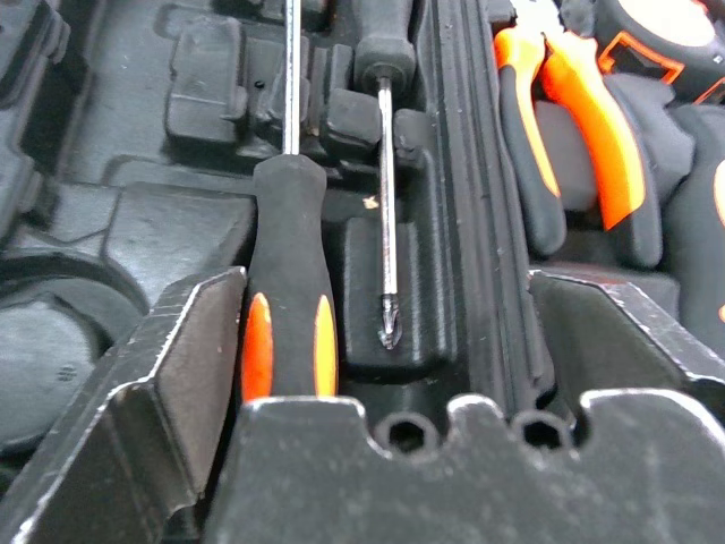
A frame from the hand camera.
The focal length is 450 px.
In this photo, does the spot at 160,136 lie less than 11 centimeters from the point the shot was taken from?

no

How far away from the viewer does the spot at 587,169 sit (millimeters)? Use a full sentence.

Looking through the camera, the spot at 587,169 is about 160 millimeters away.

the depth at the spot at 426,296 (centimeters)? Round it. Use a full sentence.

Along the camera's viewing axis, the spot at 426,296 is 13 centimeters out.

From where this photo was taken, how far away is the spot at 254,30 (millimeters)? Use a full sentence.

The distance between the lens and the spot at 254,30 is 171 millimeters.

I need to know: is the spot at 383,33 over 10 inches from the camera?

no

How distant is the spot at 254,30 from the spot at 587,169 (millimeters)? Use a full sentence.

The distance separating the spot at 587,169 and the spot at 254,30 is roughly 136 millimeters.

